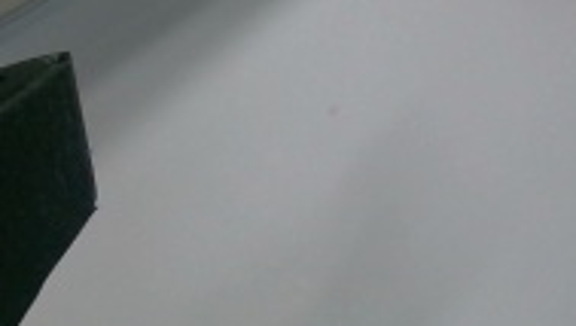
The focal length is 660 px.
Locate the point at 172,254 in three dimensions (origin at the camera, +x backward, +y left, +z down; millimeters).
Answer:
(-186, 31, 24)

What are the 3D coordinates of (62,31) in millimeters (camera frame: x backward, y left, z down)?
(-226, 75, -44)

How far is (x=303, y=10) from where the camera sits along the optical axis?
0.234 meters

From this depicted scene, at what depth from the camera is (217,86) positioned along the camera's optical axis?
0.216 meters

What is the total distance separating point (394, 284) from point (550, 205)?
5.5cm

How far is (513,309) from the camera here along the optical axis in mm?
178

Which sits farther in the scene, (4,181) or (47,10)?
(47,10)

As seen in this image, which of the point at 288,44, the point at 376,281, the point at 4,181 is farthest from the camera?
the point at 288,44

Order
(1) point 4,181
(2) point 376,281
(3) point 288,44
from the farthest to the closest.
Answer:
(3) point 288,44 → (2) point 376,281 → (1) point 4,181

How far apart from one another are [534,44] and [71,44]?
160 mm

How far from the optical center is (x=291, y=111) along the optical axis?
0.211 m

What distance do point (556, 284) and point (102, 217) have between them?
12.8 cm

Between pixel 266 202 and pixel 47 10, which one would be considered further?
pixel 47 10

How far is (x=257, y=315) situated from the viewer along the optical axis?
0.178 metres

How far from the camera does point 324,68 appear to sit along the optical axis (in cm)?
22.1

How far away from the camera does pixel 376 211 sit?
193 mm

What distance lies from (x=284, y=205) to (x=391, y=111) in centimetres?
4.8

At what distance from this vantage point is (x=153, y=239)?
18.8 cm

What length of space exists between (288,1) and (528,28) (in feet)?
0.291

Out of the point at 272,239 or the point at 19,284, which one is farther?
the point at 272,239

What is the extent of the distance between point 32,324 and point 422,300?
100mm

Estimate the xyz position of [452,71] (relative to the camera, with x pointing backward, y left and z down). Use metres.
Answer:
(-0.221, -0.057, -0.031)

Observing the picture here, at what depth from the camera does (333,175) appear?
0.199m
